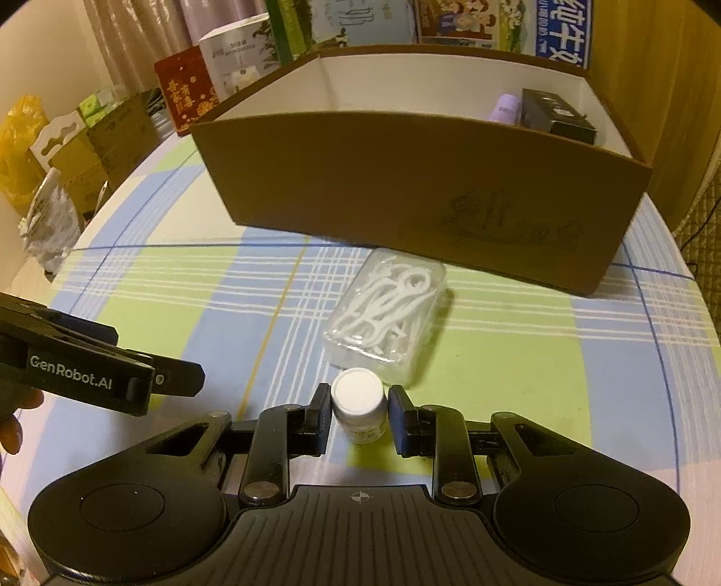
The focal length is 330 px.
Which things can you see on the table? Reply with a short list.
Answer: open brown box, clear pack of white looped items, white-capped container, plaid tablecloth
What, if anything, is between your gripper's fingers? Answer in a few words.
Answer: a small white-capped container
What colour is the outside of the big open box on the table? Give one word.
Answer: Brown
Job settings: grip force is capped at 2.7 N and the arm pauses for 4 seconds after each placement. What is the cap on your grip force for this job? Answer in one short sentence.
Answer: My grip force is capped at 2.7 N.
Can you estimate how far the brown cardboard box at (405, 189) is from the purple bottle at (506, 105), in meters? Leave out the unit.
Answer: 0.218
